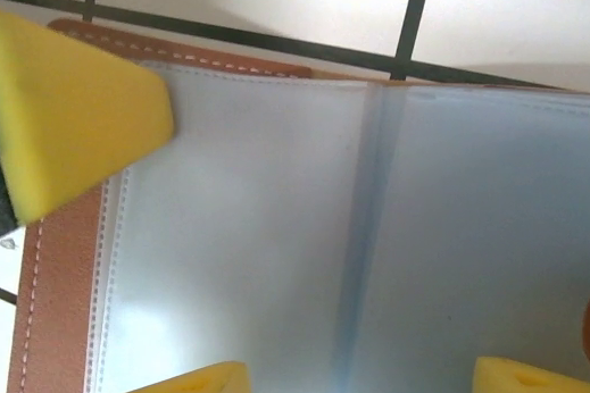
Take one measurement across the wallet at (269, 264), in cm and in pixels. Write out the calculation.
Actual span: about 14.2 cm
Opposite edges: (27, 233), (585, 306)
Span in pixels = sqrt((585 - 27)^2 + (306 - 233)^2) = 563 px
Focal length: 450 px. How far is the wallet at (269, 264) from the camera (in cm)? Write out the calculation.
Depth = focal length * actual span / span in pixels = 450 * 14.2 / 563 = 11.3 cm
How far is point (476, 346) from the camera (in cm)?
9.9
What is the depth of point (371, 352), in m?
0.106
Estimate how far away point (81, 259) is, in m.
0.119
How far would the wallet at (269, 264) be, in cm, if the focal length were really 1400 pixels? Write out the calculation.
Depth = focal length * actual span / span in pixels = 1400 * 14.2 / 563 = 35.3 cm
